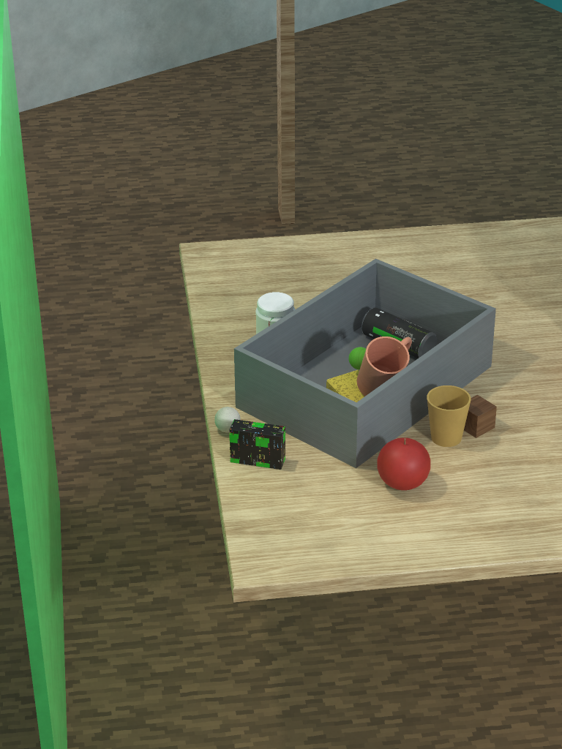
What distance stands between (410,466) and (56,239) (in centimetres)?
219.5

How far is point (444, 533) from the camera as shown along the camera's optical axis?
2.52 m

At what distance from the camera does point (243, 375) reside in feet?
9.00

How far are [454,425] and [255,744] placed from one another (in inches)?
29.83

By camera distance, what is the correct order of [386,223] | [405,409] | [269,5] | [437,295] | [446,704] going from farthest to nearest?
[269,5]
[386,223]
[446,704]
[437,295]
[405,409]

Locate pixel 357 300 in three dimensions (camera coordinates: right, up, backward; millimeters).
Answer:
(136, 132, -2950)

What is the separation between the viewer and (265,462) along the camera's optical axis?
2653 millimetres

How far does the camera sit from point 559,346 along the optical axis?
294.4 cm

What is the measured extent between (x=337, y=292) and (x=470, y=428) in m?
0.36

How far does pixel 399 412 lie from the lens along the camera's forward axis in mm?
2698

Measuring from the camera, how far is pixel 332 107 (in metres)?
5.21

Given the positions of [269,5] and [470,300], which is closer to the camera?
[470,300]

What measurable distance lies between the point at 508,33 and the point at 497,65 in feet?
0.90

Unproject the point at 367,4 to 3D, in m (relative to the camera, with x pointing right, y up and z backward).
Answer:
(0.306, 1.306, -5.829)

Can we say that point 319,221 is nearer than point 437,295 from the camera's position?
No

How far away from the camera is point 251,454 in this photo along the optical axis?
8.697ft

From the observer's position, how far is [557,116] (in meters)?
5.14
